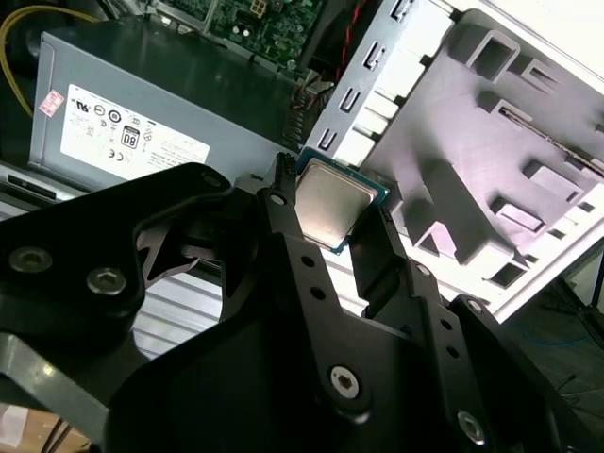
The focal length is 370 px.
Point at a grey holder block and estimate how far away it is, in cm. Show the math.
Location: (483, 49)
Edge pixels: (463, 35), (509, 66)
Apparent size = sqrt((509 - 463)**2 + (66 - 35)**2) = 55 px
Actual size ~ 4.5 cm
Distance = focal length * actual size / apparent size = 370 * 4.5 / 55 = 30.3 cm
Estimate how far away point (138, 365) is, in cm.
6.4
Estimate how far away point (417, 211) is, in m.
0.395
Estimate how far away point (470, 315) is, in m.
0.110
